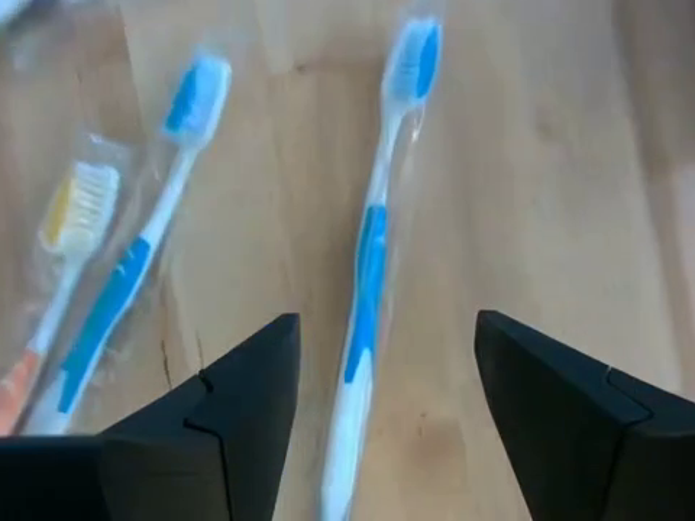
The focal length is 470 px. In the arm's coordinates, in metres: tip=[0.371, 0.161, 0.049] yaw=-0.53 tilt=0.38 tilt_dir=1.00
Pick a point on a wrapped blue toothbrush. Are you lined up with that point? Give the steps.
Wrapped blue toothbrush: pixel (371, 282)
Going straight down, the gripper lands at: (382, 315)
Gap right in the image ≈ -0.004 m
Gap up in the image ≈ 0.011 m
Image right, in the arm's axes = (cos(yaw), sin(yaw)) = (cos(-0.53), sin(-0.53)) = (0.863, -0.506)
Image up, in the arm's axes = (-sin(yaw), cos(yaw)) = (0.506, 0.863)
Move = gap right × image right + gap up × image up = -0.004 × (0.863, -0.506) + 0.011 × (0.506, 0.863) = (0.002, 0.012) m
Goal = tip + move = (0.371, 0.161) + (0.002, 0.012) = (0.373, 0.173) m
Distance to move = √(0.002² + 0.012²) = 0.012 m
Lined up (within 0.02 m)? 0.012 < 0.02, so yes
